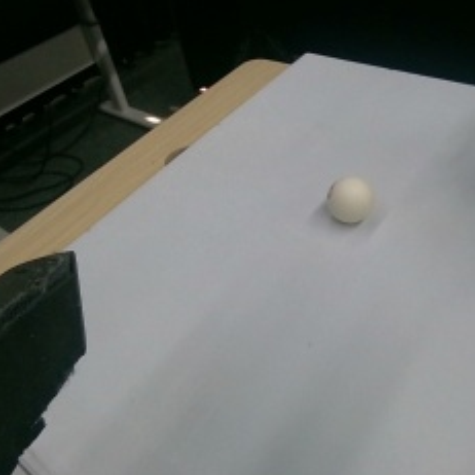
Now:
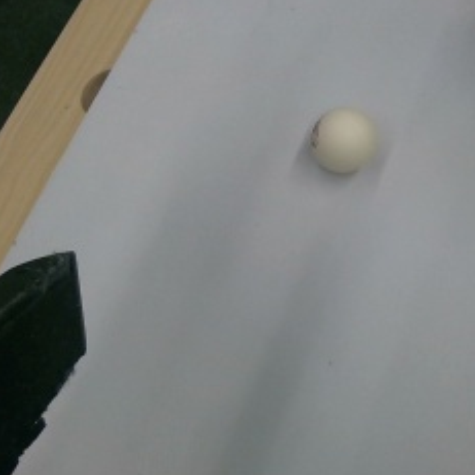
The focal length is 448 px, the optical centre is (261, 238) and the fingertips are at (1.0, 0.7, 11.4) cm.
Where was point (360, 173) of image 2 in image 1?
[364, 224]
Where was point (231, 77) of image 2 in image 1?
[278, 159]
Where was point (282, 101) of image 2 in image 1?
[312, 178]
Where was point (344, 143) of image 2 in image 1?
[352, 197]
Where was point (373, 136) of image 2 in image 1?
[374, 198]
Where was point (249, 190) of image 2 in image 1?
[274, 226]
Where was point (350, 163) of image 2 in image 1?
[356, 215]
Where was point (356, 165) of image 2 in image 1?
[360, 217]
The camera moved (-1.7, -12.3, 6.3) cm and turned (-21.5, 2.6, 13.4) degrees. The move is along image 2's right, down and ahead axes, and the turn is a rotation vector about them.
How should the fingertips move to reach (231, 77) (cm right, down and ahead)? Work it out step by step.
In image 1: (278, 159)
Lens distortion: small
With the camera's turn undone = (278, 159) rotated by (21.5, -2.6, -13.4) degrees = (215, -35)
Shift in y = -35 - 77 = -112 px
Pixels from centre = -35 - 238 = -273 px
Depth = (focal length · move down - pixels from centre · move ahead) / shift = (448 · (-12.3) - (-273) · 6.3) / (-112) = (-5510.4 - (-1719.9)) / (-112) = -3790.5 / (-112) = 33.8 cm
Right of the camera ≈ -2.3 cm
Down from the camera ≈ -12.3 cm
From the fingertips = (right, down, depth) - fingertips = (-2.3, -12.3, 33.8) - (1.0, 0.7, 11.4) = (-3.3, -13.0, 22.4) cm
Between the fingers? no
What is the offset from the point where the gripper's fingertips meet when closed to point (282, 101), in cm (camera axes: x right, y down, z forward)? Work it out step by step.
In image 1: (312, 178)
Lens distortion: small
With the camera's turn undone = (312, 178) rotated by (21.5, -2.6, -13.4) degrees = (258, -19)
Shift in y = -19 - 101 = -120 px
Pixels from centre = -19 - 238 = -257 px
Depth = (focal length · move down - pixels from centre · move ahead) / shift = (448 · (-12.3) - (-257) · 6.3) / (-120) = (-5510.4 - (-1619.1)) / (-120) = -3891.3 / (-120) = 32.4 cm
Right of the camera = (x - centre x) · depth / focal length = (282 - 261) · 32.4 / 448 = 1.5 cm
Down from the camera = (y - centre y) · depth / focal length = (101 - 238) · 32.4 / 448 = -9.9 cm
From the fingertips = (right, down, depth) - fingertips = (1.5, -9.9, 32.4) - (1.0, 0.7, 11.4) = (0.5, -10.6, 21.0) cm
Between the fingers? no
